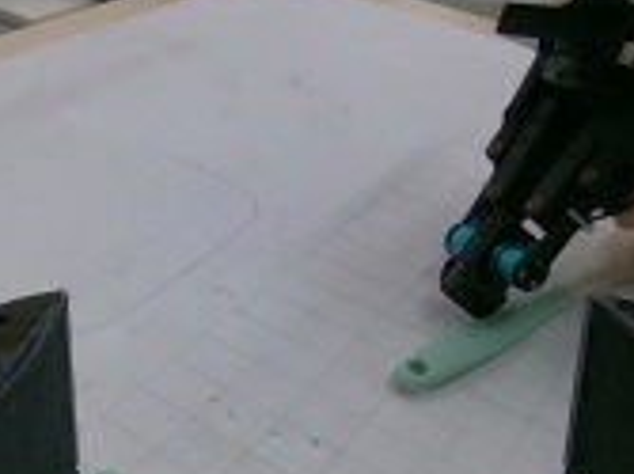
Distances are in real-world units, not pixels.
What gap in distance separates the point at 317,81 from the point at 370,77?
0.127 ft

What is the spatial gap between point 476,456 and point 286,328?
8.9cm

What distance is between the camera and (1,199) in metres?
0.380

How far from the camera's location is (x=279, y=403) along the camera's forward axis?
0.291m

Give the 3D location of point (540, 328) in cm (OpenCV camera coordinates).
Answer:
(9.3, 3.9, 35.2)

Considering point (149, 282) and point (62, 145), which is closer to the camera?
point (149, 282)

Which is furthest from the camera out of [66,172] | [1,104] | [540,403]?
[1,104]

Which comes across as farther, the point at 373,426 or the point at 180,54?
the point at 180,54

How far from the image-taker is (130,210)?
38.6cm

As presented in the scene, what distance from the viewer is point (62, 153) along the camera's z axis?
0.424 metres

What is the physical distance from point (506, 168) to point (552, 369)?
3.31 inches

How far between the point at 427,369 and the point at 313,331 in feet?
0.159

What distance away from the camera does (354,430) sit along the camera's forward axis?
0.938ft

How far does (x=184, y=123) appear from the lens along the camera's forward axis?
18.54 inches

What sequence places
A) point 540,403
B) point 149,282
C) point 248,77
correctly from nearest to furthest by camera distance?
1. point 540,403
2. point 149,282
3. point 248,77

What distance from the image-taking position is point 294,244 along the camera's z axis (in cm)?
38.0

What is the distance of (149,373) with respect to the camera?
0.294 metres

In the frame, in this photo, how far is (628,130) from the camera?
0.321m

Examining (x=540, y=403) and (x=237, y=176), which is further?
(x=237, y=176)

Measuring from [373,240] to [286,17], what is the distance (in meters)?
0.310

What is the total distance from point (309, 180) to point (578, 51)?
15.3 cm

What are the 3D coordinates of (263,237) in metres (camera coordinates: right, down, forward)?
(-0.025, 0.000, 0.383)

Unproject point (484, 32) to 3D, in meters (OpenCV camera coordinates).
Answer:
(0.128, -0.159, 0.675)
